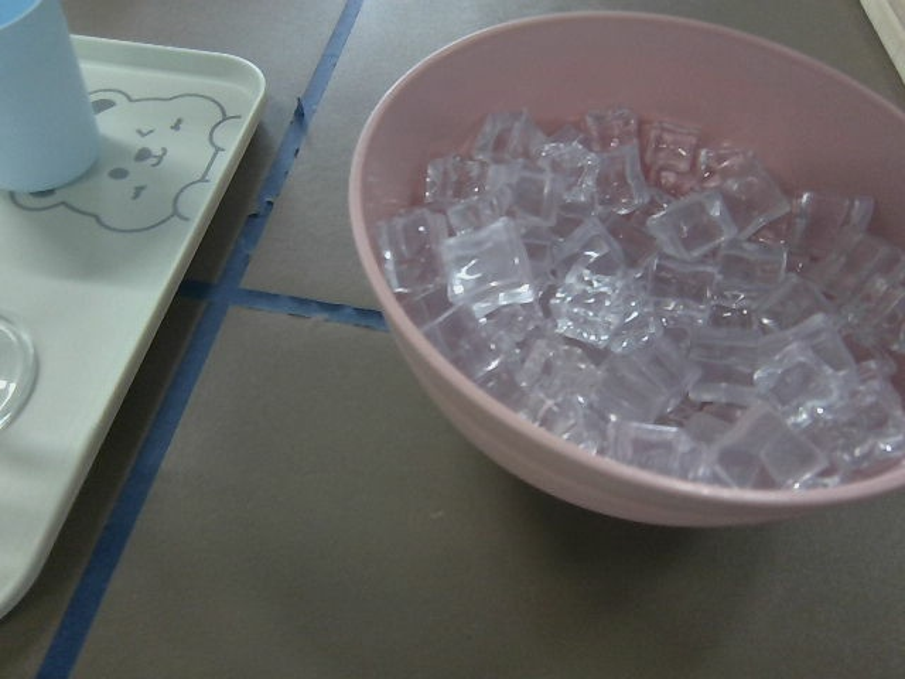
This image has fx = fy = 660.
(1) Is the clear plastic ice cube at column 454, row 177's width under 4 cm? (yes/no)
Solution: Yes.
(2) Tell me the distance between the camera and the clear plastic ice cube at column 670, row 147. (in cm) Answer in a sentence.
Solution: Looking through the camera, the clear plastic ice cube at column 670, row 147 is about 27.2 cm away.
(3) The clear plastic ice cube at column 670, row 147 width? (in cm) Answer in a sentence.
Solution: Edge to edge, the clear plastic ice cube at column 670, row 147 spans 2.0 cm.
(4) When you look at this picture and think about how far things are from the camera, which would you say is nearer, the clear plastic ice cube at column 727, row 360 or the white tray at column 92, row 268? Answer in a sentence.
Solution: Between the clear plastic ice cube at column 727, row 360 and the white tray at column 92, row 268, the one that comes first in depth is the clear plastic ice cube.
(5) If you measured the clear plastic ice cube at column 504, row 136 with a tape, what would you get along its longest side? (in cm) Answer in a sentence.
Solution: Measured along its longest side, the clear plastic ice cube at column 504, row 136 is about 2.9 cm.
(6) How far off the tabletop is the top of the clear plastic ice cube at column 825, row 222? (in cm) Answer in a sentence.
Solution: Measured up from the tabletop, the highest point of the clear plastic ice cube at column 825, row 222 is at 6.5 cm.
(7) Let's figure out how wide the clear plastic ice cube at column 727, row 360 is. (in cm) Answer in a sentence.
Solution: To grasp the clear plastic ice cube at column 727, row 360, the gripper must open about 1.9 cm.
